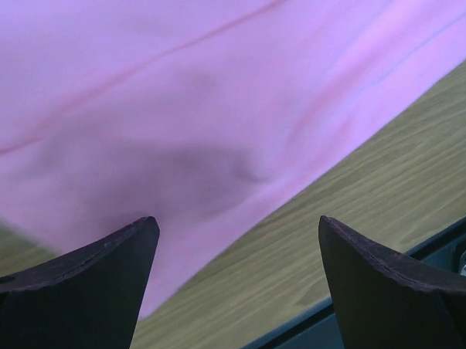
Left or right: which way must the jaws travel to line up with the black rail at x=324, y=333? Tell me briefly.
From what I can see, right.
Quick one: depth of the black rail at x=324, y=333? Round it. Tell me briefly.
The depth is 11 inches.
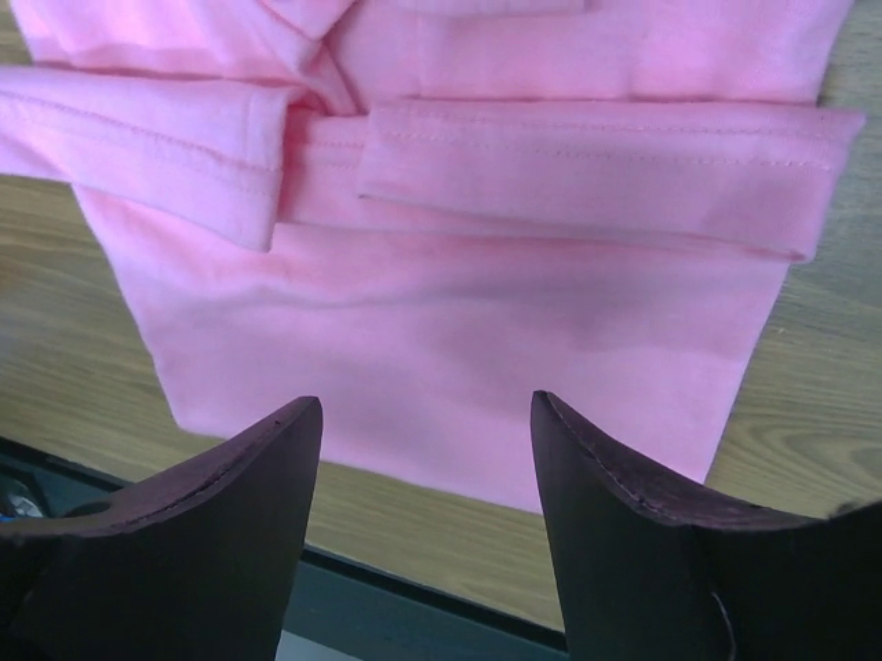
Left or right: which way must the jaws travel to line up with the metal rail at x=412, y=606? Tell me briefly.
From what I can see, left.
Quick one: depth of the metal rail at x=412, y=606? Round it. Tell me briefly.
The depth is 14 inches.
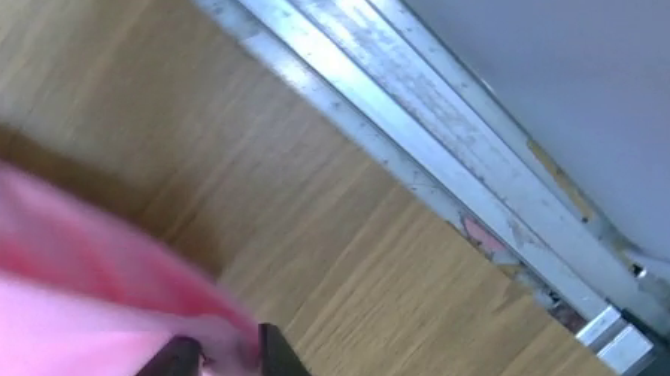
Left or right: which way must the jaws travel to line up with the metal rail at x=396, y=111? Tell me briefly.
From what I can see, right.
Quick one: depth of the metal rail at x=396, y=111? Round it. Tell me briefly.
The depth is 7 inches.
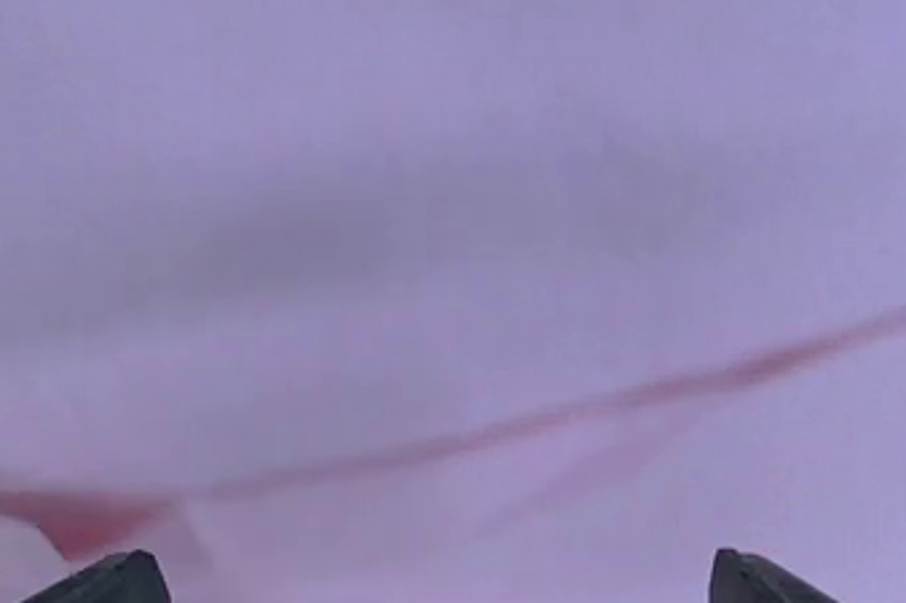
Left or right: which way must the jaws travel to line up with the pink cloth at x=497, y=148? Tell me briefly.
From what I can see, right.
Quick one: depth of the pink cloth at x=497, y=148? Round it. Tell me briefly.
The depth is 9 inches.
